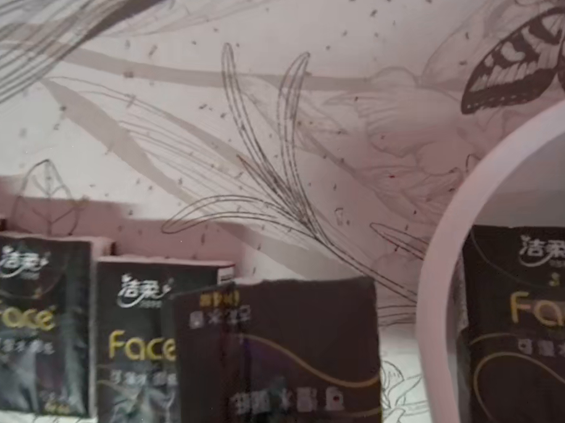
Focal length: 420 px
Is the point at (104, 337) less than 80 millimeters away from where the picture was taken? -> no
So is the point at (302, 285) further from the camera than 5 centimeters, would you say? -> yes
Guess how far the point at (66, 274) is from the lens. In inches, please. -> 5.8
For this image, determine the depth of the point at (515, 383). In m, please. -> 0.106
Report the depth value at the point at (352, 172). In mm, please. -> 159
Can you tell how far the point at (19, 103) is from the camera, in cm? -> 18.0
